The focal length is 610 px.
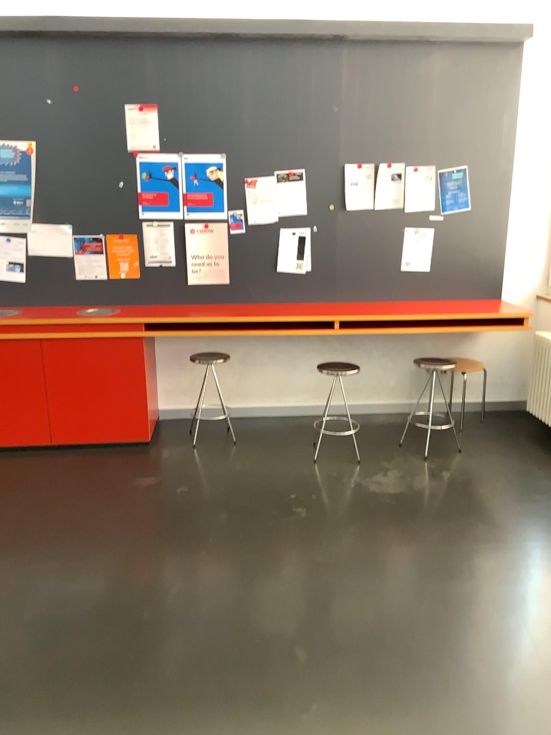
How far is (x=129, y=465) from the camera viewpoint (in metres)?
3.85

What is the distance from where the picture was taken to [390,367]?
15.6 feet

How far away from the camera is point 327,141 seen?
4.20 m

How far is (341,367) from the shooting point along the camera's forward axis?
447 centimetres

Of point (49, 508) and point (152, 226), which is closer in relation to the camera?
point (49, 508)

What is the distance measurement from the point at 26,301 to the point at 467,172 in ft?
10.7

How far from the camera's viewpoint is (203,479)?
3.67 metres

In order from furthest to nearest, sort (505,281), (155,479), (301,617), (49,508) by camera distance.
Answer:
(505,281) > (155,479) > (49,508) > (301,617)

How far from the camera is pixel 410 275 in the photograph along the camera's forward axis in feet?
14.6

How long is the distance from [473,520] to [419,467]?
2.23 feet

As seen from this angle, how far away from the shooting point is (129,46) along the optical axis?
3965mm

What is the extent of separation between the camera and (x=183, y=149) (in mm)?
4148

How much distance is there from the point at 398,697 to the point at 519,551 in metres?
1.13

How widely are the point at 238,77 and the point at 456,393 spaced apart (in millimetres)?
2813

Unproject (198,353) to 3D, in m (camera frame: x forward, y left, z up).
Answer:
(4.54, 0.57, 0.05)

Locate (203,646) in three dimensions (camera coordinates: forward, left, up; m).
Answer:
(2.27, 0.26, -1.06)

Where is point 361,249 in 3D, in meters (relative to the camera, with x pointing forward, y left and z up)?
(4.40, -0.63, 0.79)

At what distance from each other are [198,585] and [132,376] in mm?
1737

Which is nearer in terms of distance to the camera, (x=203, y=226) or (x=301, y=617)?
(x=301, y=617)

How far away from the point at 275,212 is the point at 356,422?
1656mm

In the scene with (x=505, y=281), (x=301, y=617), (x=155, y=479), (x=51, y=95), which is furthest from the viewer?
(x=505, y=281)

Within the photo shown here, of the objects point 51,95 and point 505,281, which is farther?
point 505,281

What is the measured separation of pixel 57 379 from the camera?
3.98 m
